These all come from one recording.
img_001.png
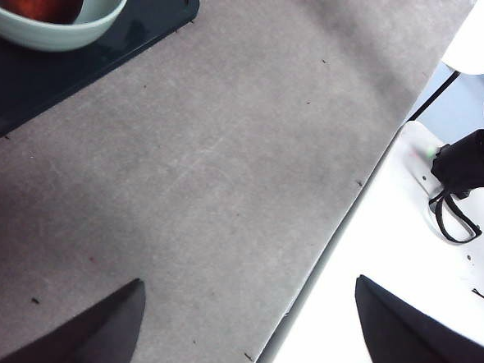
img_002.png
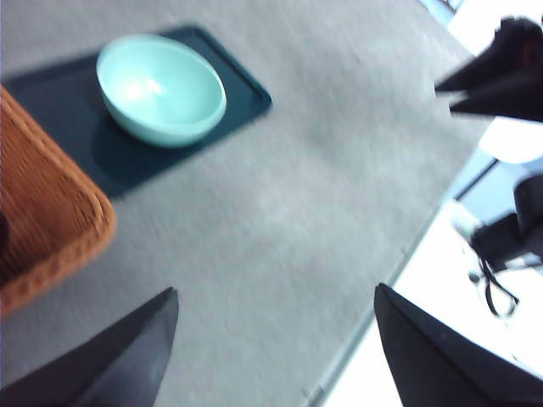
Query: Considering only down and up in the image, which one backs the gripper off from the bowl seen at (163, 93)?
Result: Down.
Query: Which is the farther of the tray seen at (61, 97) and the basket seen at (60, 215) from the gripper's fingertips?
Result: The tray.
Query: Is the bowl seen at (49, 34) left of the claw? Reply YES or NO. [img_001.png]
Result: YES.
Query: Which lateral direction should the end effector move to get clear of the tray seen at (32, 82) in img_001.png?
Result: Right.
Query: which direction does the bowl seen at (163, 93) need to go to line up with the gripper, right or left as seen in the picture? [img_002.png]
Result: Right.
